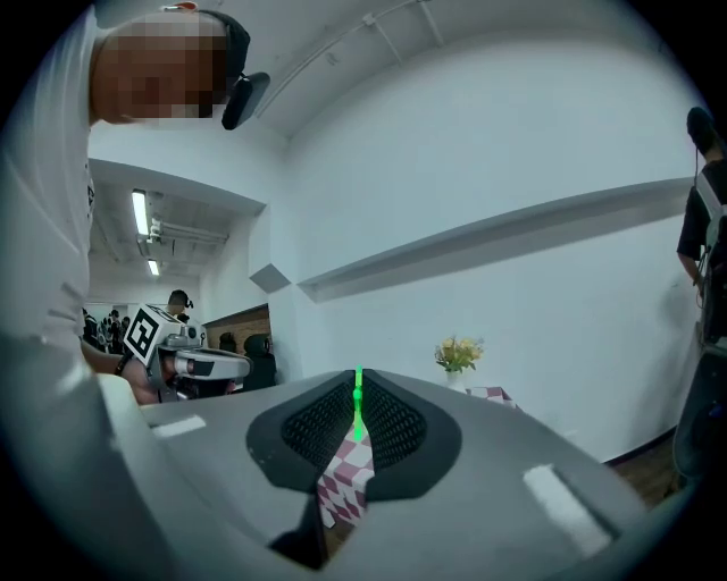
As the crow flies, the spot at pixel (x=314, y=148) to the star stick @ (x=356, y=406) is 172.6 centimetres.
The depth of the star stick @ (x=356, y=406) is 9.9 centimetres.
The z-distance from the camera to the spot at pixel (x=267, y=270) is 112.9 centimetres.
In camera coordinates, the spot at pixel (x=381, y=329) has a depth of 97.1 centimetres.
The range from the camera to the spot at pixel (x=370, y=306) is 101.4 centimetres.
Going straight from the spot at pixel (x=348, y=250) to the spot at pixel (x=381, y=329) covers 48.8 centimetres.
